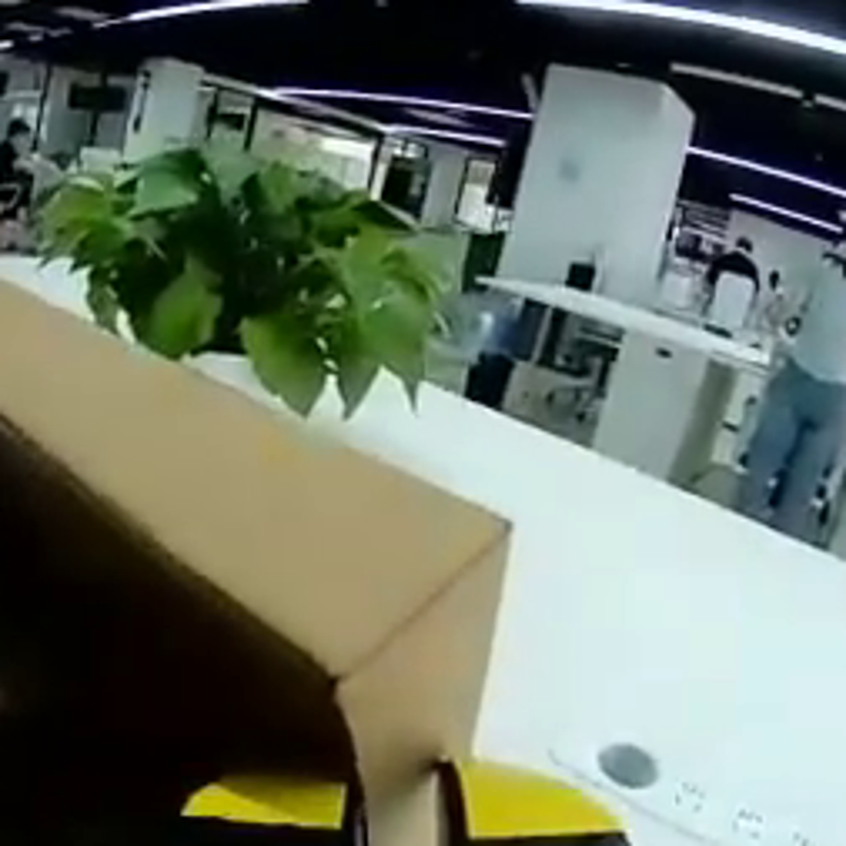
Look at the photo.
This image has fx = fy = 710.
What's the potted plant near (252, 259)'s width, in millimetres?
163 millimetres
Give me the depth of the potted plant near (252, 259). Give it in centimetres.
Its depth is about 54.8 centimetres.
